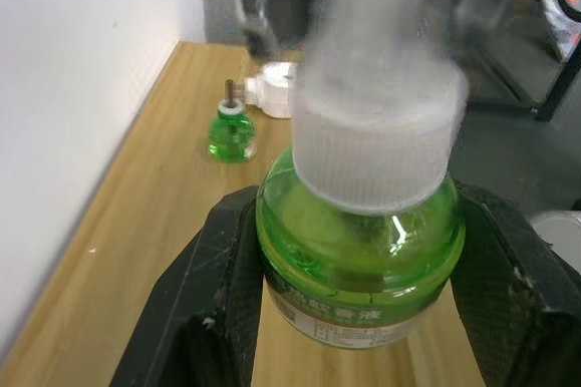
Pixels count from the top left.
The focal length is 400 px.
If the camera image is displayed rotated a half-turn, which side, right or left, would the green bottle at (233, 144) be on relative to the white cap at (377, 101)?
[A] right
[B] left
A
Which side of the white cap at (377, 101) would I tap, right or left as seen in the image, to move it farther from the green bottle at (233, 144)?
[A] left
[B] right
A
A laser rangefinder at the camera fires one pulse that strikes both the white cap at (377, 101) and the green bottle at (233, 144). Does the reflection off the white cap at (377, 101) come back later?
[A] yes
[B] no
B
